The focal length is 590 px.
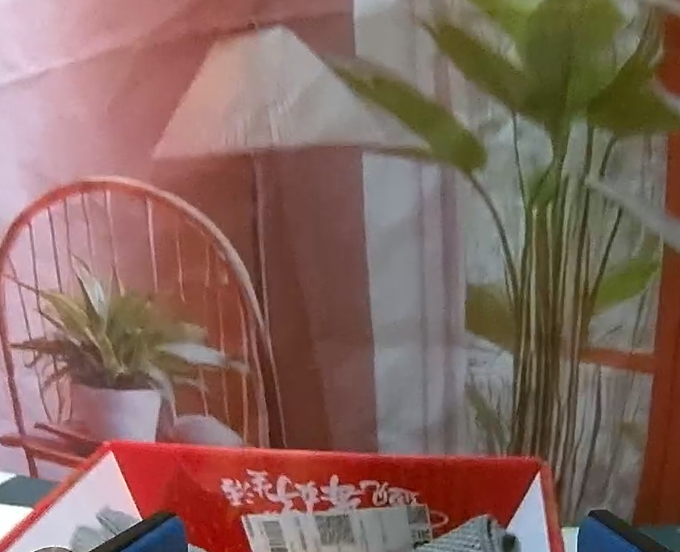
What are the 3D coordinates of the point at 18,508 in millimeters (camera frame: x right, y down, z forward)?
(-356, 236, 554)

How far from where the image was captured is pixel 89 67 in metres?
0.626

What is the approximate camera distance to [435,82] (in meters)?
0.536

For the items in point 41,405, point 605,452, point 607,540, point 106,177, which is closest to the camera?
point 607,540

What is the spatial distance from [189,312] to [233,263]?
0.263 feet

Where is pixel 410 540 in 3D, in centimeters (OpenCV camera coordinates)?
(4.5, 17.1, 36.4)

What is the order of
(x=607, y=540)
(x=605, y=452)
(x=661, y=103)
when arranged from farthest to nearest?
(x=605, y=452)
(x=661, y=103)
(x=607, y=540)

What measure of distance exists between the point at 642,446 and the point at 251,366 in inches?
16.74

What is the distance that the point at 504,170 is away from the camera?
536 mm

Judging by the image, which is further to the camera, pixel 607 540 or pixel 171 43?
pixel 171 43

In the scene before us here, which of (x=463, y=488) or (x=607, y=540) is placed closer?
(x=607, y=540)

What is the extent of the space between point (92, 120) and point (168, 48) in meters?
0.124

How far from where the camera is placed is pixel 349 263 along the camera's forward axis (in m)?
0.596

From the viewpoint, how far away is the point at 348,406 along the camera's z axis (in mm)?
629

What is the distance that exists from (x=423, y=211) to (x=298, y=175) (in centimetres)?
12.6

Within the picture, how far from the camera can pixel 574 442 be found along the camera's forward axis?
22.19 inches

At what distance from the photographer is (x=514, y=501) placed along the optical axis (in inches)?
13.58

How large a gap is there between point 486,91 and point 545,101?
54 mm

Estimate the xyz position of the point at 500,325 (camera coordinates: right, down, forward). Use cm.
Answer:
(15.4, 4.6, 56.8)

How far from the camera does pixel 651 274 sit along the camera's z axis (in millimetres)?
513

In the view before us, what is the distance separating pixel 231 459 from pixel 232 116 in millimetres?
354

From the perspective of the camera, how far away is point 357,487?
36.6cm
